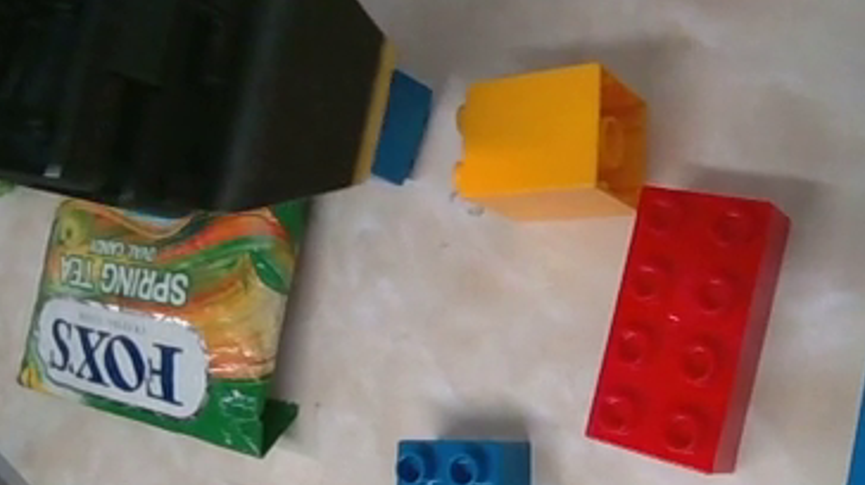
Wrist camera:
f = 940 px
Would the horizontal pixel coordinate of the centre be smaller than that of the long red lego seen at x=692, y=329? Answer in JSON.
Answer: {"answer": "yes"}
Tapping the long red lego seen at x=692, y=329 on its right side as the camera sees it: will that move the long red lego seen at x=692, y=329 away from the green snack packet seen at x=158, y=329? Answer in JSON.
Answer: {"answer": "no"}
